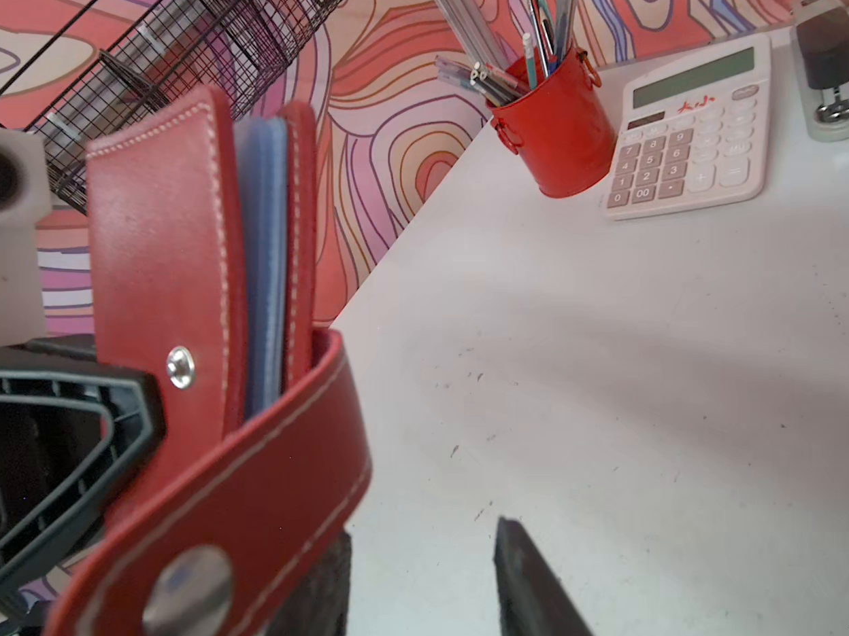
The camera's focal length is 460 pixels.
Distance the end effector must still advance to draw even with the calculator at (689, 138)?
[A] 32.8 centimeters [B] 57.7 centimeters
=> A
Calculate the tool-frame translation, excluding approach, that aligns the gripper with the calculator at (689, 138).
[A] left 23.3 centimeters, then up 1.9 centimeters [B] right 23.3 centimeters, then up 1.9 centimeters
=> B
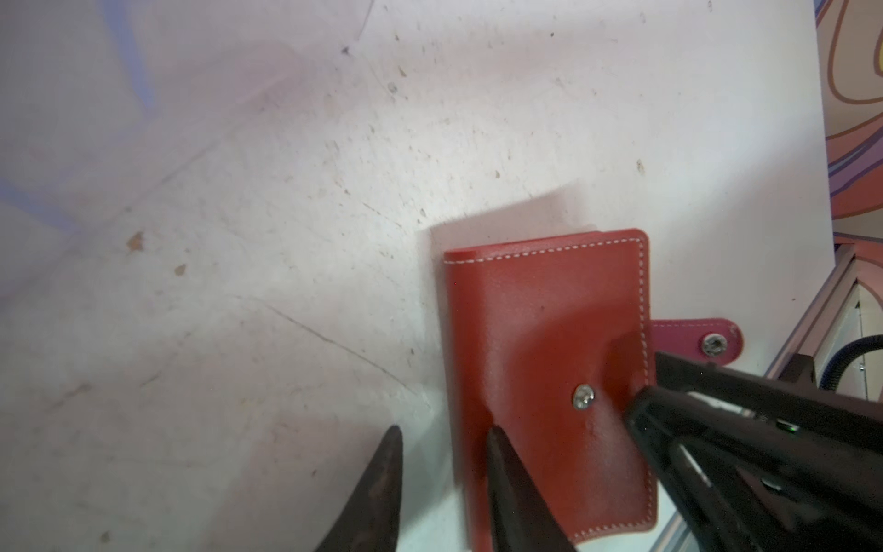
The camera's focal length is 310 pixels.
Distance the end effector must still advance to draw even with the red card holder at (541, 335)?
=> 1.9 centimeters
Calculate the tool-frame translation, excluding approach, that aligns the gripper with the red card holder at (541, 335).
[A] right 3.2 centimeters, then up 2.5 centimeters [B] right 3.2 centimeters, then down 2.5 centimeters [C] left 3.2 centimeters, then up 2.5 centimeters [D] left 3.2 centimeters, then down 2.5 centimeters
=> A
